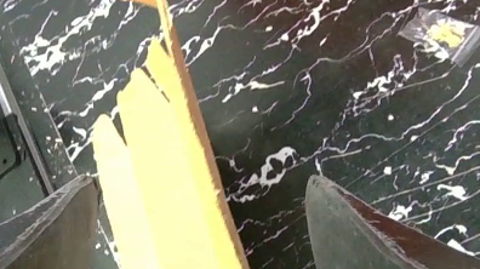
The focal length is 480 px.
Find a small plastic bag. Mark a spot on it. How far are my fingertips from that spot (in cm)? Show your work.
Where the fingertips would meet: at (203, 189), depth ≈ 14.9 cm
Small plastic bag: at (449, 38), depth ≈ 42.2 cm
Ahead = object depth - fingertip depth = 42.2 - 14.9 = 27.3 cm
Right of the fingertips ≈ 21.6 cm
Down from the fingertips ≈ -9.9 cm
Distance = sqrt(ahead^2 + right^2 + down^2) = sqrt(27.3^2 + 21.6^2 + (-9.9)^2) = 36.2 cm
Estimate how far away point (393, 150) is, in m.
0.41
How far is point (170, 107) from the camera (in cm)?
39.6
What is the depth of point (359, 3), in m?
0.47
